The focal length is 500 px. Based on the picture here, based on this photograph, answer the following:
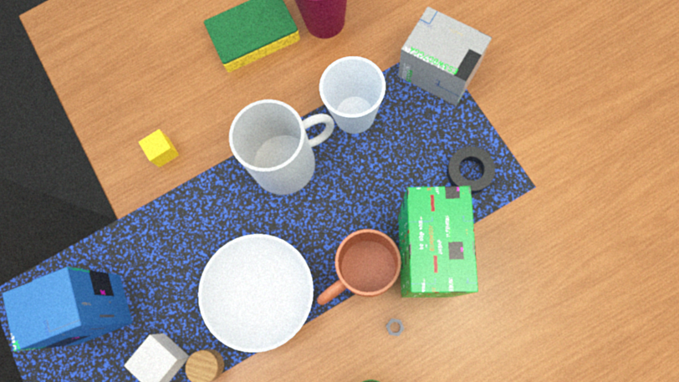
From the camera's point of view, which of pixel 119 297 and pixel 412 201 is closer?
pixel 412 201

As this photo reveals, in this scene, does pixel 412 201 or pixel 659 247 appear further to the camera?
pixel 659 247

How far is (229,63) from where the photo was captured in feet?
2.252

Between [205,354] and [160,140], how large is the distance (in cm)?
27.7

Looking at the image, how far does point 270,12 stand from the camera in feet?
2.271

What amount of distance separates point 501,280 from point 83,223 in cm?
113.0

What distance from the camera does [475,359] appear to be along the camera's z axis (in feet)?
1.964

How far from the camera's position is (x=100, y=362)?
0.624 m

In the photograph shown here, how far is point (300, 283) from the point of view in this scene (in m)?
0.614

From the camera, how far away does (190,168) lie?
0.677 meters

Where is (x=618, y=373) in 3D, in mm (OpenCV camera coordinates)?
(324, 212, 586)

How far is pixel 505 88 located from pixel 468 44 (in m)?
0.100

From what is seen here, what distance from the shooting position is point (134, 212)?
0.667 m

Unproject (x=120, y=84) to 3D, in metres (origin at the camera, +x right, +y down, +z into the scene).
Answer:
(-0.309, -0.150, 0.713)

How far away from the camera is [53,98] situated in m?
1.715

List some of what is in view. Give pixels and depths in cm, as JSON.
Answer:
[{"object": "box", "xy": [442, 55], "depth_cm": 61.2}, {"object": "sponge", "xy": [252, 30], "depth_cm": 68.7}, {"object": "block", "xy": [156, 361], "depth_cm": 57.7}]

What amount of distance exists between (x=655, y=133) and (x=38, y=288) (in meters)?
0.755
